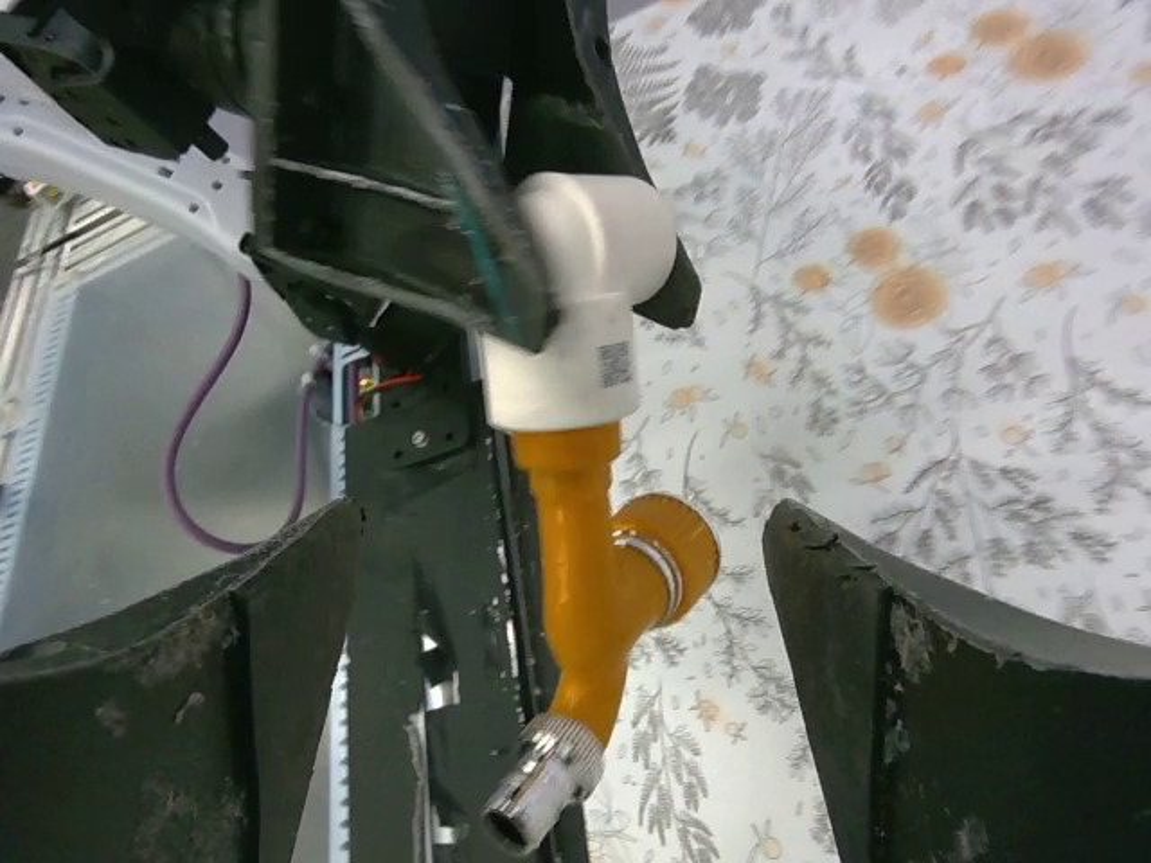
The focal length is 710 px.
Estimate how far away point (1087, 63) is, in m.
0.409
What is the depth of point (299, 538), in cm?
11.8
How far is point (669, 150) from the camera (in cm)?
50.7
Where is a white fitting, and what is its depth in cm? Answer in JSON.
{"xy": [601, 229], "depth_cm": 15.5}
